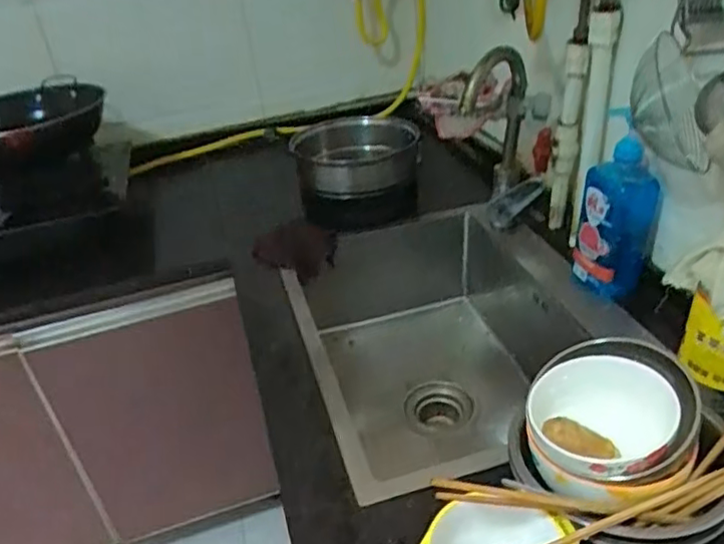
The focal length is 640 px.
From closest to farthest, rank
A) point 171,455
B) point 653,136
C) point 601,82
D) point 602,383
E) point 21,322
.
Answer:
point 602,383
point 653,136
point 601,82
point 21,322
point 171,455

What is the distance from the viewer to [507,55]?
0.871 meters

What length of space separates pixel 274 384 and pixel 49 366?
0.578m

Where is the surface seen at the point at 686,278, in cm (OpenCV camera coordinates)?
(34.0, 0.7, 66.6)

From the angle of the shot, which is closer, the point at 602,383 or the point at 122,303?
the point at 602,383

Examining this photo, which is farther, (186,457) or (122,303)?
(186,457)

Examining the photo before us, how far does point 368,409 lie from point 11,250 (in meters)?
0.733

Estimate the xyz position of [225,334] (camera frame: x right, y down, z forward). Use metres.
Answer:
(-0.280, 0.128, 1.301)

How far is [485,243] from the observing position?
1149 mm

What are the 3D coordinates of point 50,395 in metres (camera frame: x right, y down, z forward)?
(-0.630, 0.250, 1.286)

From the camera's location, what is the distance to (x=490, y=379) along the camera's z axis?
1177mm

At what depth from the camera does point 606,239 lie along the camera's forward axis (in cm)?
88.4

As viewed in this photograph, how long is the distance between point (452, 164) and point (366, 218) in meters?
0.191

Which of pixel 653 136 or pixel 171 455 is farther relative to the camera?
pixel 171 455

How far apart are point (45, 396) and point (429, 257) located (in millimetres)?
824

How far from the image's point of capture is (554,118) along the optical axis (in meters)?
0.967

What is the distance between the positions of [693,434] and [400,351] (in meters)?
0.685

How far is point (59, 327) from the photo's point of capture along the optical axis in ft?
3.840

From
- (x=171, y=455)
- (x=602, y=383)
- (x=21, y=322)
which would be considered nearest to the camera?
(x=602, y=383)

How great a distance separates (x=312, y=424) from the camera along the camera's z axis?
2.816ft

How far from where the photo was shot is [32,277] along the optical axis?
120.9cm

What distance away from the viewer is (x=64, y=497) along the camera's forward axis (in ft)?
4.605

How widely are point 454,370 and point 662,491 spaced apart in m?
0.643
